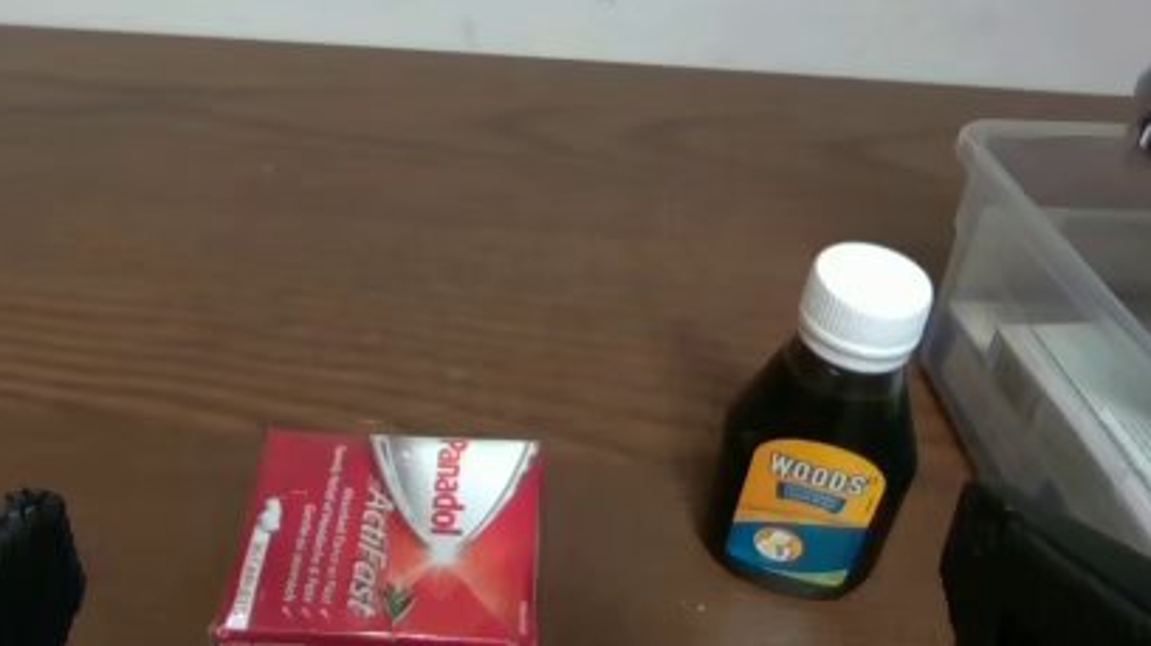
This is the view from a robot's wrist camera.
camera proximity the bottle vs the container @ (1138,275): the bottle
estimated width of the white cap: 0.03 meters
spatial distance the red box @ (379,613) to the bottle @ (816,441): 0.12 meters
estimated depth of the red box: 0.24 meters
